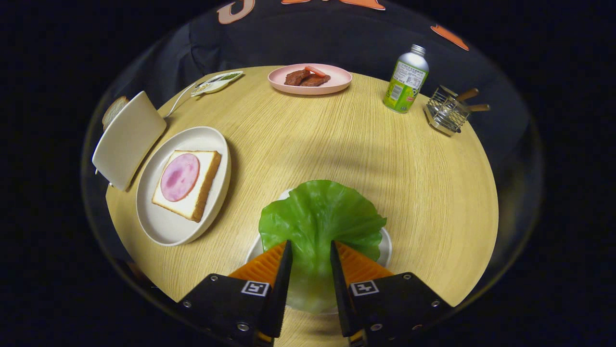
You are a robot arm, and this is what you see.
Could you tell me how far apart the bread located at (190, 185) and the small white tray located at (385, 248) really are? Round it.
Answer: 24 centimetres
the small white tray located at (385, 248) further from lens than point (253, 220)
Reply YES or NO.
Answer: NO
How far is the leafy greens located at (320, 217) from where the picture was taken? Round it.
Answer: 14 centimetres
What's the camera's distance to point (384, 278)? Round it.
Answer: 7 centimetres
